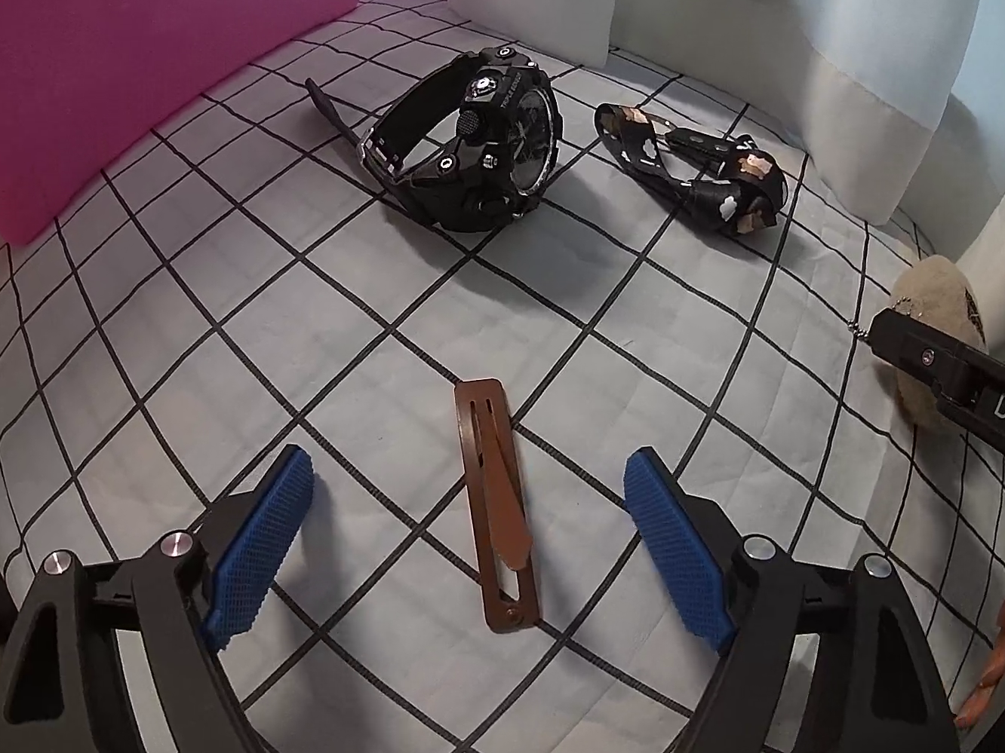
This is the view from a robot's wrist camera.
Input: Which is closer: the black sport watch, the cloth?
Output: black sport watch
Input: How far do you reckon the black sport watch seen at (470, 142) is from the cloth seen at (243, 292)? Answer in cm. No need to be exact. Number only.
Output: 9
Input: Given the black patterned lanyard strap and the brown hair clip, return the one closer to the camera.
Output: brown hair clip
